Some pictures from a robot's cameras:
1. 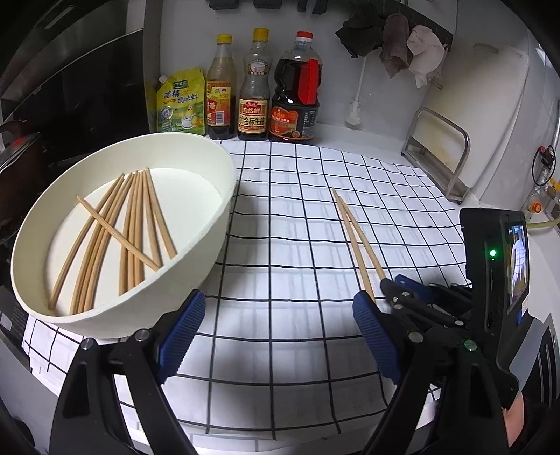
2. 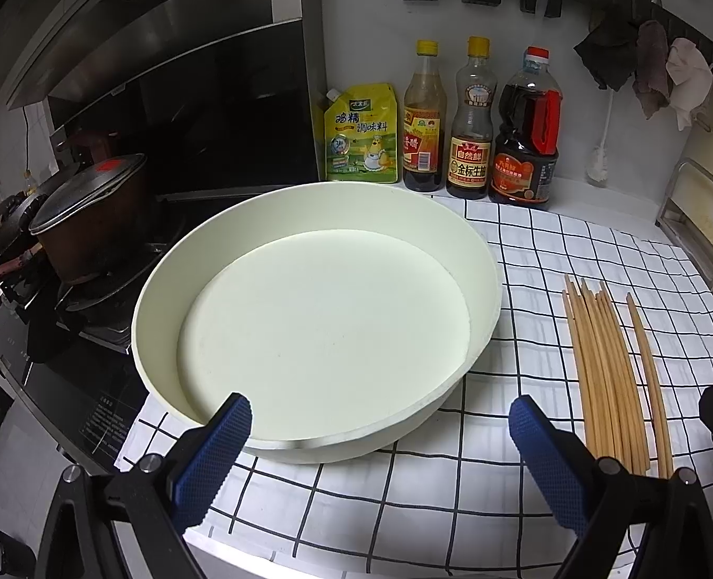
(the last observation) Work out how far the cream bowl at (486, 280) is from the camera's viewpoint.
Somewhere near 22cm.

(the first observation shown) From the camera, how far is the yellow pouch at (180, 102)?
The yellow pouch at (180, 102) sits about 39cm away.

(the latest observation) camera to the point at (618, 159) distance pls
Its depth is about 40cm.

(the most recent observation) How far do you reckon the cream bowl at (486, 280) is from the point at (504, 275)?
Close to 12cm.

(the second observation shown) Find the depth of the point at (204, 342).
I'd estimate 25cm.

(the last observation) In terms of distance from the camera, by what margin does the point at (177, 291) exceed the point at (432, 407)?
The point at (177, 291) sits 11cm further back.

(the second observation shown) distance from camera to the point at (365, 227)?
About 36cm from the camera.

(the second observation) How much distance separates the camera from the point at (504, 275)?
The camera is 33cm from the point at (504, 275).

